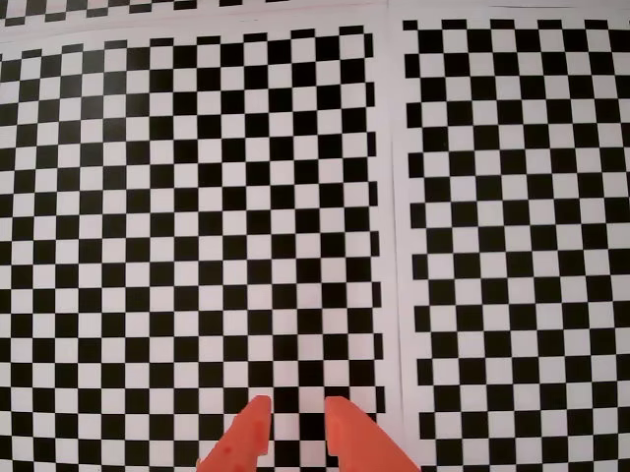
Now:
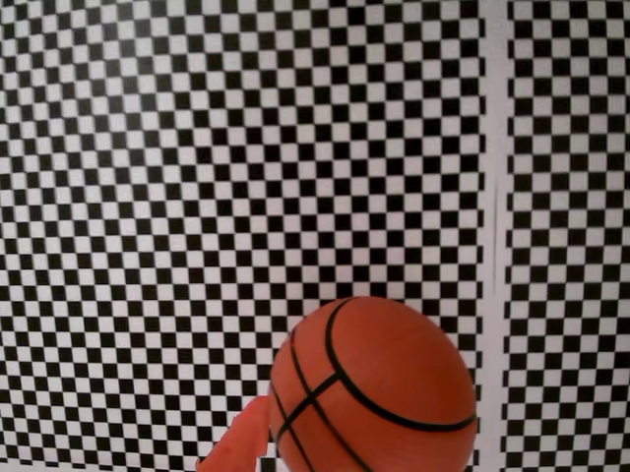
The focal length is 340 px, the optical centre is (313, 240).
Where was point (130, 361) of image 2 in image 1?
out of view
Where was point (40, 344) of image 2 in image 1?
out of view
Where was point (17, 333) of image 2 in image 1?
out of view
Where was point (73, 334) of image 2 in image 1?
out of view
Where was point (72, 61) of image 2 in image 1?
out of view
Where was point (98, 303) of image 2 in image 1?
out of view
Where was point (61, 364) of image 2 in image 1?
out of view
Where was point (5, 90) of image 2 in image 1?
out of view
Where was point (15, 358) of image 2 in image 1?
out of view
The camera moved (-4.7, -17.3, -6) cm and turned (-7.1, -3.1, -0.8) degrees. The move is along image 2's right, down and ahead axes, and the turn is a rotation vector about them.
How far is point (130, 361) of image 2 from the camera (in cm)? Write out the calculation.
In image 1: out of view, so can't triangulate
Depth ~ 13.9 cm
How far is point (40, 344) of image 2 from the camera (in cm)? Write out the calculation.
In image 1: out of view, so can't triangulate
Depth ~ 14.1 cm
